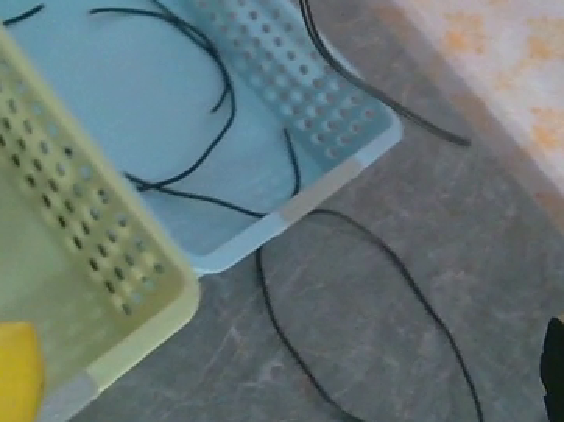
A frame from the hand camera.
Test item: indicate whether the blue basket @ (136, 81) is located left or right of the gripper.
left
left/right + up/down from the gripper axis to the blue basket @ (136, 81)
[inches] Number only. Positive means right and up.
[-4, -4]
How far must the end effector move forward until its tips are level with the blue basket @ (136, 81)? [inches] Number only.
14
